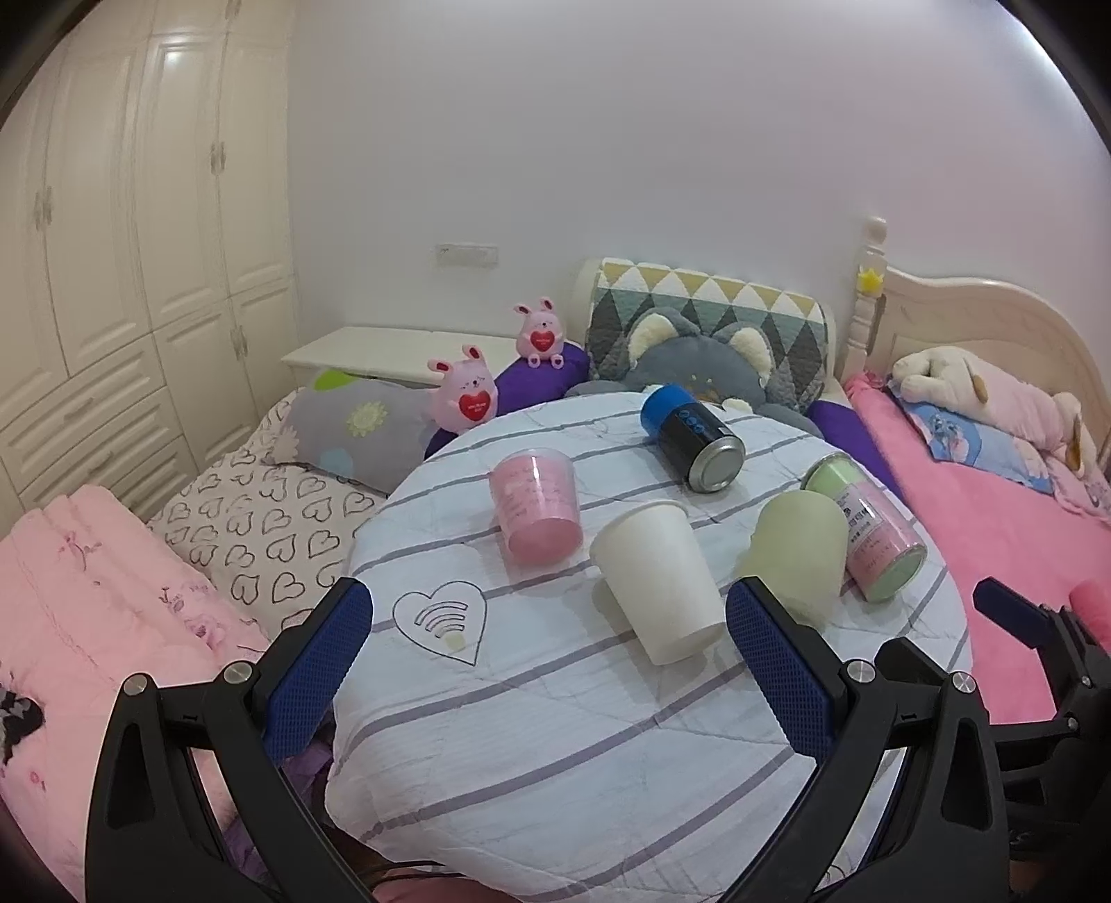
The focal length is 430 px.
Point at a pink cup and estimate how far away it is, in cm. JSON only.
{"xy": [534, 493], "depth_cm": 29.9}
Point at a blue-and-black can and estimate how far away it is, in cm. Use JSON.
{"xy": [700, 446], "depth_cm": 36.3}
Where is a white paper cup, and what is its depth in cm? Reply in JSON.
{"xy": [650, 559], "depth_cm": 24.2}
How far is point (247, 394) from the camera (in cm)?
155.2
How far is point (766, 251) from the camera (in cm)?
101.8
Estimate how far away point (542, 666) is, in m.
0.237
